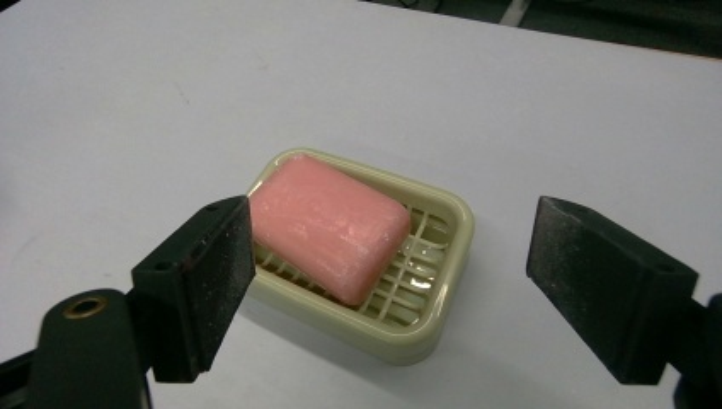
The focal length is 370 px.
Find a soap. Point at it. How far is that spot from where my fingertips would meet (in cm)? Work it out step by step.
Where the fingertips would meet: pixel (389, 225), depth ~ 11.2 cm
Soap: pixel (329, 225), depth ~ 17.6 cm
Forward = object depth - fingertip depth = 17.6 - 11.2 = 6.4 cm
Right of the fingertips ~ -2.3 cm
Down from the fingertips ~ 0.4 cm
Straight-line distance = sqrt(forward**2 + right**2 + down**2) = sqrt(6.4**2 + (-2.3)**2 + 0.4**2) = 6.8 cm
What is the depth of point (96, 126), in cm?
30.5
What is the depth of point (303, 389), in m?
0.178
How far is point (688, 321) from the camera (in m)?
0.065
